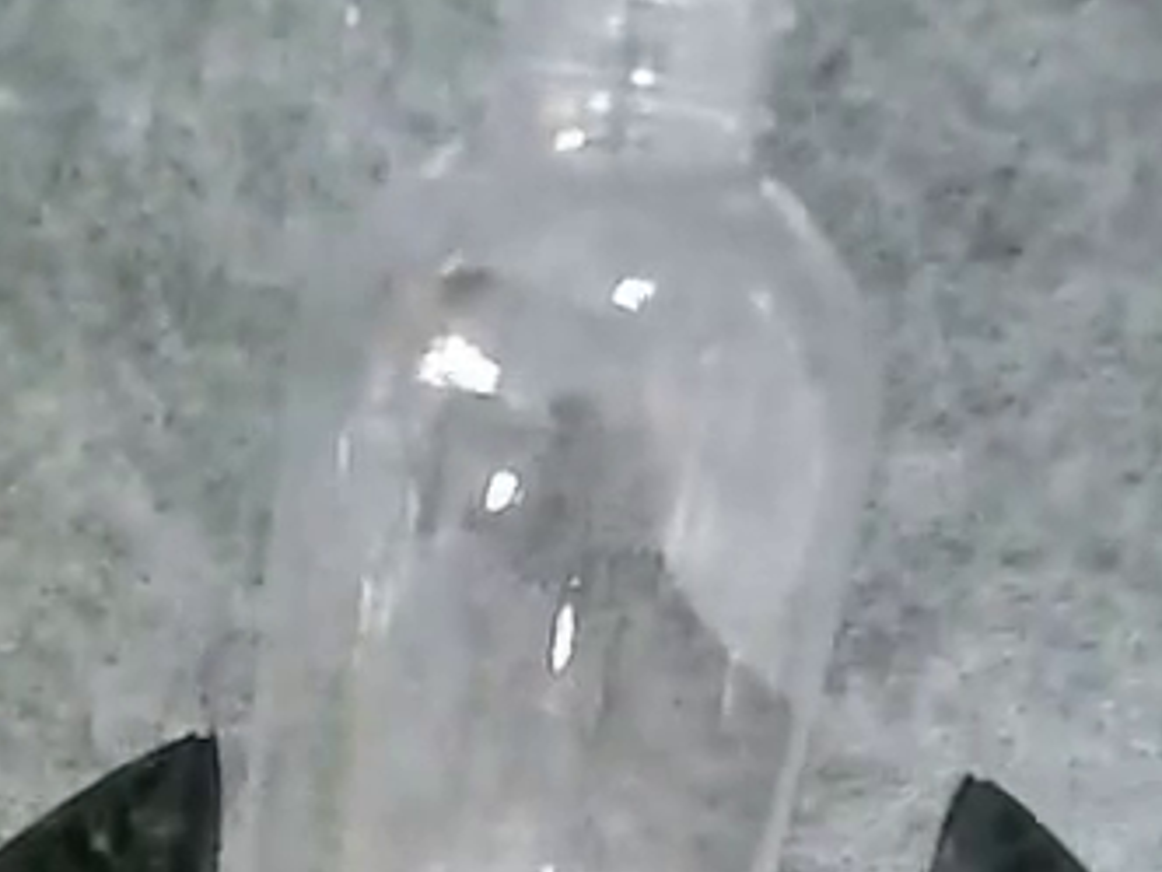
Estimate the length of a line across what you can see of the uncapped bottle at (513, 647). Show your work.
Physical size ~ 5.3 cm
Endpoints: (262, 615), (820, 688)
Apparent size = sqrt((820 - 262)**2 + (688 - 615)**2) = 563 px
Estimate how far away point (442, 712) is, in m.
0.138
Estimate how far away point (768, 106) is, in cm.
12.9
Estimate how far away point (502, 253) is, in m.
0.132
